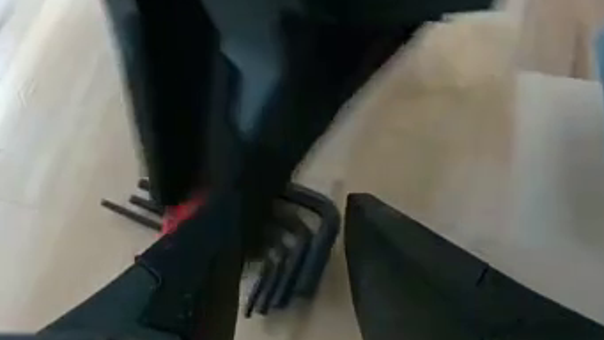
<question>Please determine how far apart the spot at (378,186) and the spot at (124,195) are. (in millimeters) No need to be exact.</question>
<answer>Straight line: 74 mm.</answer>
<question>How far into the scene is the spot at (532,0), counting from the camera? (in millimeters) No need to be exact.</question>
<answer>It's about 183 mm away.</answer>
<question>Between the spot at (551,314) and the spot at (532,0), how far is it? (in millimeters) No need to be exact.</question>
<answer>~142 mm</answer>
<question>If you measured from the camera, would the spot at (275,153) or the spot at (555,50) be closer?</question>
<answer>The spot at (275,153) is closest.</answer>
